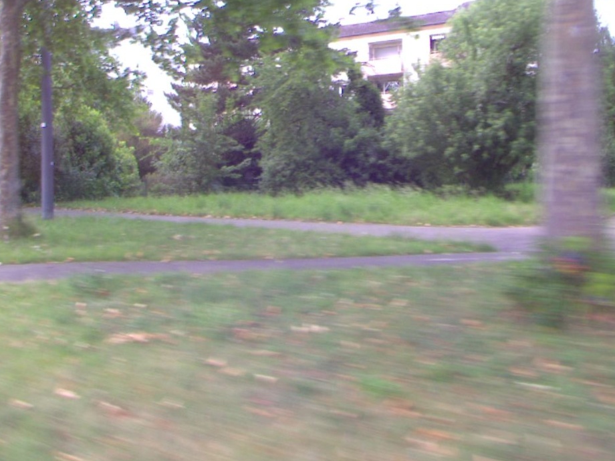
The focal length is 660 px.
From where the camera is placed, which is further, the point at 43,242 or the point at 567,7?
the point at 43,242

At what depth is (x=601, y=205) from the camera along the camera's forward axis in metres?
5.72

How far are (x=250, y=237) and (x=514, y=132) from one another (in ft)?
43.0

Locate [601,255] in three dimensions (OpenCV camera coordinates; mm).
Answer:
(2535, 206, 5661)

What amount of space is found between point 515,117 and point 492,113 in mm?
880

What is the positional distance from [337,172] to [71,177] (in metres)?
13.1

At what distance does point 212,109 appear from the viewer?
29.1m

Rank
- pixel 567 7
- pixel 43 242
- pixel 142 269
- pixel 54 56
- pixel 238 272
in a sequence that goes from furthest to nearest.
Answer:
1. pixel 54 56
2. pixel 43 242
3. pixel 142 269
4. pixel 238 272
5. pixel 567 7

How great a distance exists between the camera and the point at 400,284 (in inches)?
327

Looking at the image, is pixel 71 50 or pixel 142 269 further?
pixel 71 50

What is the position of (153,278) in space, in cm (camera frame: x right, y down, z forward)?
(-198, 58, 856)

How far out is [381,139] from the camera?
2744cm

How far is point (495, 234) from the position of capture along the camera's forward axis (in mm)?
15552

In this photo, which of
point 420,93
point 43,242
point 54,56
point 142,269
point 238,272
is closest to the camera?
point 238,272

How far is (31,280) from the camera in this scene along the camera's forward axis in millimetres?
8569

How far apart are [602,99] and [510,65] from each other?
18.3 m

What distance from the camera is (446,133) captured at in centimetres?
2462

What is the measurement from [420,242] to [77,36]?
11200 mm

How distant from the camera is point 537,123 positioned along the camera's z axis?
2494 centimetres

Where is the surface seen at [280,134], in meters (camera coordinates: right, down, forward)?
(-1.13, -3.85, 27.23)

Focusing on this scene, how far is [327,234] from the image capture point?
15.1 metres

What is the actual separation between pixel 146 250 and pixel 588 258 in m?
8.23
